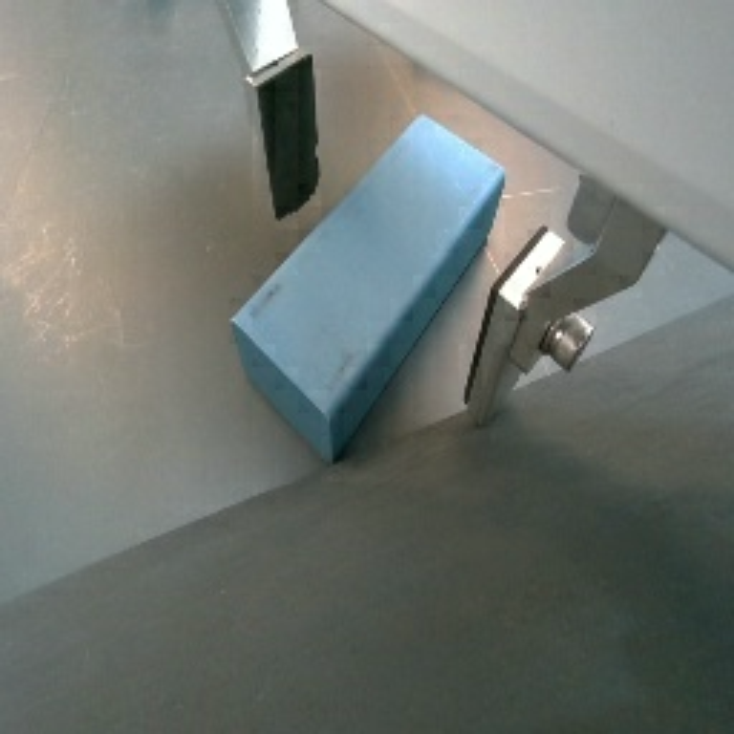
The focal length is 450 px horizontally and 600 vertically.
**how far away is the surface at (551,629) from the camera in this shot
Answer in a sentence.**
The camera is 6.1 cm from the surface at (551,629).

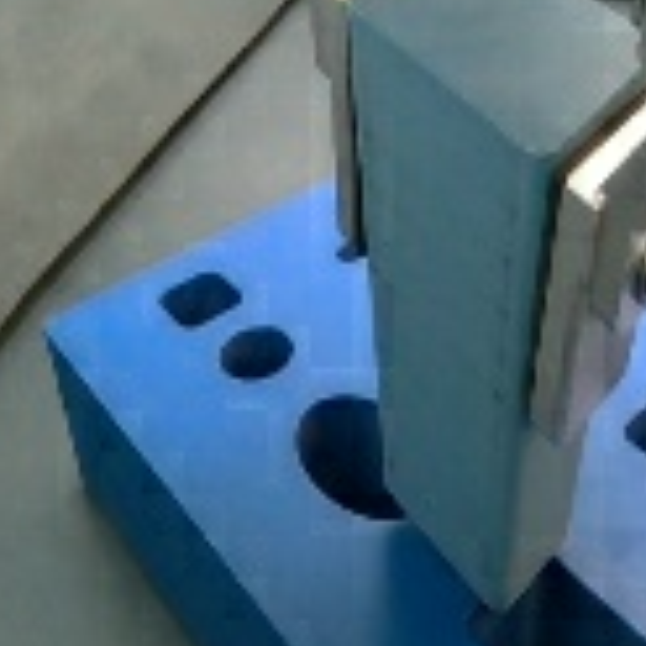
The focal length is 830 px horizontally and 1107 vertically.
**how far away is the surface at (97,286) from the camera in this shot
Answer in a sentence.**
The camera is 39.5 cm from the surface at (97,286).

